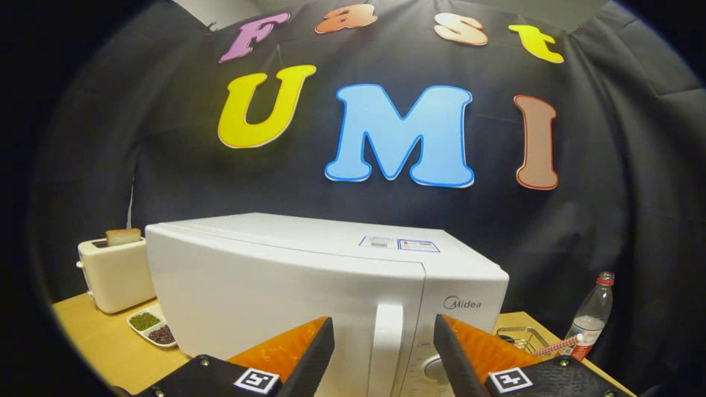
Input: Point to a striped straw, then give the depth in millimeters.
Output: 558,347, 160 millimeters
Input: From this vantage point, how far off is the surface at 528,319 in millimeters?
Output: Close to 406 millimeters.
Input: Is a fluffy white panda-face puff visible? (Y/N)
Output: N
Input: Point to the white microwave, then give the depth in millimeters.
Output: 292,296, 171 millimeters
